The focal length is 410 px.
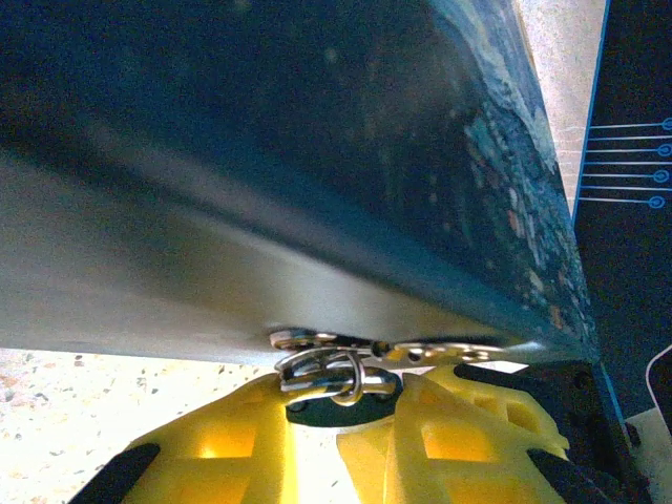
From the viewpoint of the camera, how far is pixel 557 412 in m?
0.135

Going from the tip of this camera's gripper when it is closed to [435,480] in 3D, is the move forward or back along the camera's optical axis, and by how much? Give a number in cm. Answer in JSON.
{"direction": "back", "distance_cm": 3.8}

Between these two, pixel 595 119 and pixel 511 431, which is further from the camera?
pixel 595 119

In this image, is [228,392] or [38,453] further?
[228,392]

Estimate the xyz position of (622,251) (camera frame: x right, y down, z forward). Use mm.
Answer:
(420, 0, 594)

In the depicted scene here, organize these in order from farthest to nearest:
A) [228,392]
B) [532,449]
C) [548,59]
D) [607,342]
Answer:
[607,342]
[548,59]
[228,392]
[532,449]

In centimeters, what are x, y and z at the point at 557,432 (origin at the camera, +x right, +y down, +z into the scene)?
(6.9, 5.7, 12.7)

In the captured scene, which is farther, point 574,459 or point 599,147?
point 599,147

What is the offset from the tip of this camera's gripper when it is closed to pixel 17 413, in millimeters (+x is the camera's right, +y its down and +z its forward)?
(-86, 9, 15)

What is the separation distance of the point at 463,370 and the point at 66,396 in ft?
0.397

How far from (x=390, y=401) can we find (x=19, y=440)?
103 mm

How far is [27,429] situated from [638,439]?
0.194 meters

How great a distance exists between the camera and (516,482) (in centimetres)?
5.5

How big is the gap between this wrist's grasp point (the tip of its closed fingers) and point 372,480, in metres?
0.041

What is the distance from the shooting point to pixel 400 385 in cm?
8.5

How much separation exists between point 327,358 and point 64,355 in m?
0.083

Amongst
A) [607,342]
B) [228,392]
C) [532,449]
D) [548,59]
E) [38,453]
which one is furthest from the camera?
[607,342]

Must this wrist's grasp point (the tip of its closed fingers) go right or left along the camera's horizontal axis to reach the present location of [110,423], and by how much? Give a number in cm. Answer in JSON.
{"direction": "left", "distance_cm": 7.2}

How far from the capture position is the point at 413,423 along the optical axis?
6.9 centimetres

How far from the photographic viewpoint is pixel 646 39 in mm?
596

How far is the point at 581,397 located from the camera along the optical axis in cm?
14.5

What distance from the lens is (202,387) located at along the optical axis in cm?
15.0

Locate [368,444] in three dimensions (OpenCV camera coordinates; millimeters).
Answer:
(9, 55, 116)

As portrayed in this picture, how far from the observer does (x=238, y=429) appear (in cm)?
7.0

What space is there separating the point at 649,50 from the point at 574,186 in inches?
9.43

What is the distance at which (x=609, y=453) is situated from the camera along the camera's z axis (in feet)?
0.433
